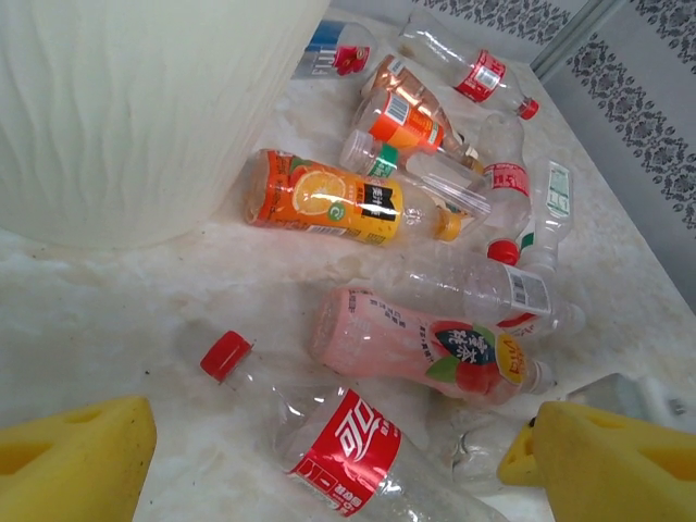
Would moving the gripper ahead by 8 inches carry its fingertips past the cream bucket located at (143, 109)?
Answer: Yes
right or left: which way should the cream bucket located at (143, 109) be moved, in this photo, to come into line with the gripper?
Answer: right
What 3D move in camera directions (left/right, up/down, forward/back) takes the pink peach bottle located at (419, 348) to the position of the cream bucket located at (143, 109)? Answer in inches. Positive means right and up and forward.
Answer: (-5.7, +5.1, -4.5)
Is the orange juice bottle located at (327, 202) to the left or right of the cream bucket located at (143, 109) in the image?
Answer: right
To get the orange juice bottle located at (327, 202) over to the cream bucket located at (143, 109), would it have to move closer to the camera or farther from the camera?
Answer: closer
